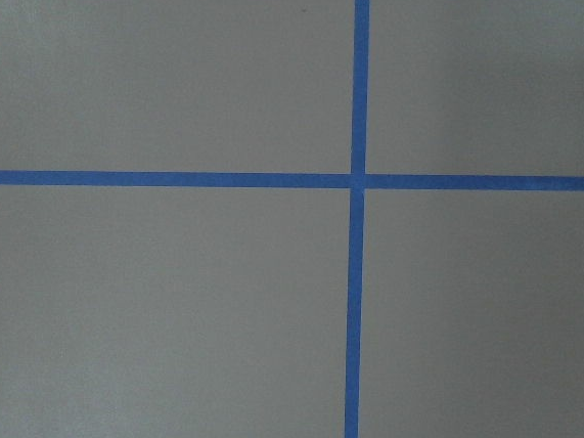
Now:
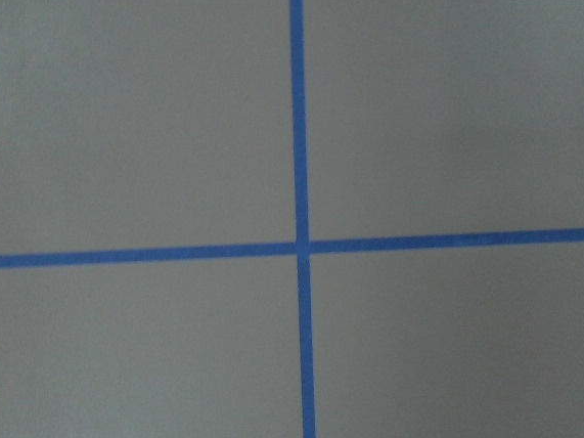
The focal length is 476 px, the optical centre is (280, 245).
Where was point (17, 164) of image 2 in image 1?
out of view
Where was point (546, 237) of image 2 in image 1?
out of view
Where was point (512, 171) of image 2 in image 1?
out of view
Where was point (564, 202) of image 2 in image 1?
out of view
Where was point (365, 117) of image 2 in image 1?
out of view
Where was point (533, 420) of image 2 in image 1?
out of view
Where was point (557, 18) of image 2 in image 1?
out of view
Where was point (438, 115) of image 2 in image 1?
out of view
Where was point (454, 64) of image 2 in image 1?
out of view
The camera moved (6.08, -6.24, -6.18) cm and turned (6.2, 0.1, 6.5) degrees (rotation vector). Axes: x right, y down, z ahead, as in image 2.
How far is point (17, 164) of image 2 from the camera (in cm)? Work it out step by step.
Same point in image 1: out of view, so can't triangulate
Estimated depth ~ 37.8 cm
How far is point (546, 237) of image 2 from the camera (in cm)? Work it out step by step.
Same point in image 1: out of view, so can't triangulate
Estimated depth ~ 36.8 cm
